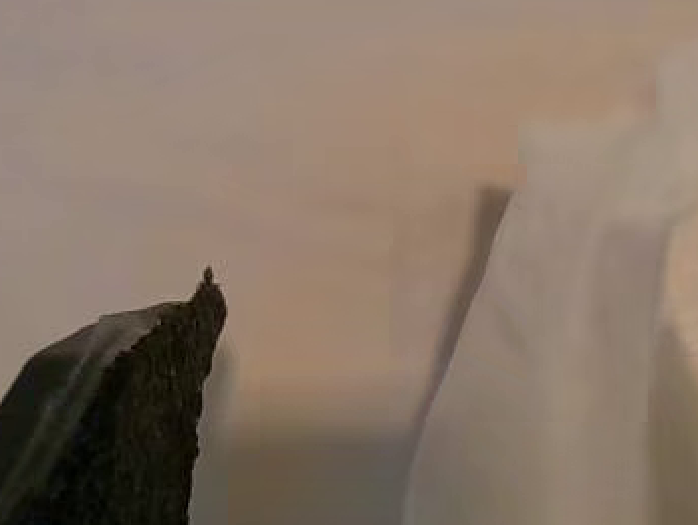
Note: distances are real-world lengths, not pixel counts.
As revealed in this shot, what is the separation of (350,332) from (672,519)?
5.0 cm

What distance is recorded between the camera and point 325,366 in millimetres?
117

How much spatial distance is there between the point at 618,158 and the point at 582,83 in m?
0.03

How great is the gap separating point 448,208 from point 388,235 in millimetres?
11

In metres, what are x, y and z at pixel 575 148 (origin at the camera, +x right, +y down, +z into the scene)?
(0.035, -0.017, 0.124)

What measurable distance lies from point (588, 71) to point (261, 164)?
0.197 feet

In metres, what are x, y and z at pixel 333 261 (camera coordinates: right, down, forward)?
(-0.002, 0.000, 0.129)

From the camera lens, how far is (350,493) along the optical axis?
0.10 metres

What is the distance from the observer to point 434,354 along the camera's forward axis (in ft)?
0.38

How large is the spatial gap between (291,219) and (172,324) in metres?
0.05

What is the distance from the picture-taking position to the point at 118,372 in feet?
0.25

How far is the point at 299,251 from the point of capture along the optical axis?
13.0 centimetres

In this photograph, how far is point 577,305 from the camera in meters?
0.10

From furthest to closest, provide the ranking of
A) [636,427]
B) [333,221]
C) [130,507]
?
[333,221] → [636,427] → [130,507]

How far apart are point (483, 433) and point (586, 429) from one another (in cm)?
1.2

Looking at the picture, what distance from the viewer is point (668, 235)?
110 mm

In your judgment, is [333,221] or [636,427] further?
[333,221]

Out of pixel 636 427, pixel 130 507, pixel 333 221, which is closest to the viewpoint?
pixel 130 507

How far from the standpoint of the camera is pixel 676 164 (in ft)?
0.38

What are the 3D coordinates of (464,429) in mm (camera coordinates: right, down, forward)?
(15, 21, 103)

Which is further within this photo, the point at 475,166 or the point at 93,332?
the point at 475,166

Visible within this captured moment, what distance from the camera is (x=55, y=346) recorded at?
8.1 centimetres
